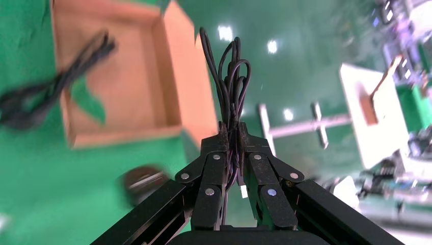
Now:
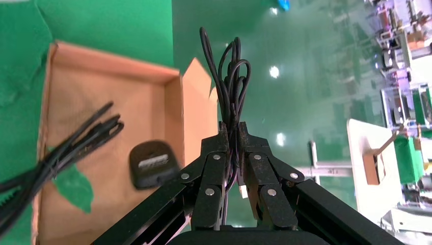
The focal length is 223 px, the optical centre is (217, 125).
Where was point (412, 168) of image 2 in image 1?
[419, 116]
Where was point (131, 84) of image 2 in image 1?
[121, 26]
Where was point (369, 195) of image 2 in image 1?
[369, 135]
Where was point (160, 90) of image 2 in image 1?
[147, 32]
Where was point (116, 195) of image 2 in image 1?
[123, 112]
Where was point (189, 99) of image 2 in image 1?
[174, 41]
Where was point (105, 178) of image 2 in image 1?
[111, 98]
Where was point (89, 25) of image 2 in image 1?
out of view
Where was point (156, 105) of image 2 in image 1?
[146, 44]
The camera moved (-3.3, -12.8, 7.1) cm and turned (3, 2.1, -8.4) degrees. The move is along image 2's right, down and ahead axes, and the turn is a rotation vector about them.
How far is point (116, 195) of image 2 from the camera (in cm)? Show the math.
Same point in image 1: (123, 112)
Lens distortion: small
Without the rotation = (123, 112) rotated by (-3, -2.1, 8.4) degrees = (116, 109)
Disparity in y = 109 - 195 = -86 px
Pixels from centre = 109 - 125 = -16 px
Depth = (focal length · move down - pixels from centre · move ahead) / disparity = (223 · (-12.8) - (-16) · 7.1) / (-86) = (-2854.4 - (-113.6)) / (-86) = -2740.8 / (-86) = 31.9 cm
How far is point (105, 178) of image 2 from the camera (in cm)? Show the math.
Same point in image 1: (111, 98)
Lens distortion: small
Without the rotation = (111, 98) rotated by (-3, -2.1, 8.4) degrees = (106, 93)
Disparity in y = 93 - 178 = -85 px
Pixels from centre = 93 - 125 = -32 px
Depth = (focal length · move down - pixels from centre · move ahead) / disparity = (223 · (-12.8) - (-32) · 7.1) / (-85) = (-2854.4 - (-227.2)) / (-85) = -2627.2 / (-85) = 30.9 cm
